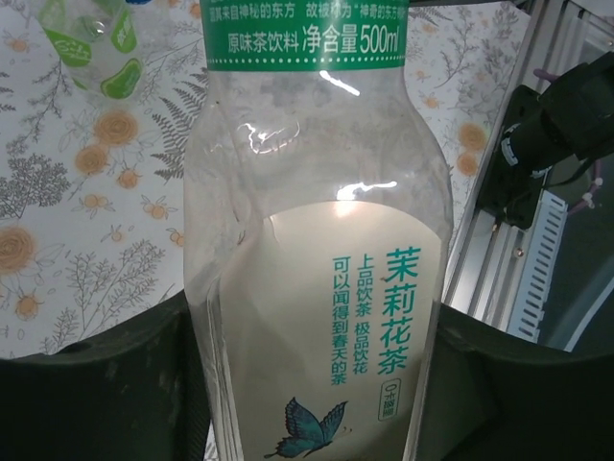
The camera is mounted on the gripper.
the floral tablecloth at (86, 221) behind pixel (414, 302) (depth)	27.2 cm
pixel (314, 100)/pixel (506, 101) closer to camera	pixel (314, 100)
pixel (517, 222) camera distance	43.7 cm
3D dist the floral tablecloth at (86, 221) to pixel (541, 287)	48.9 cm
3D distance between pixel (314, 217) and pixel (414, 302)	2.7 cm
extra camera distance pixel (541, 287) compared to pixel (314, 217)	36.7 cm
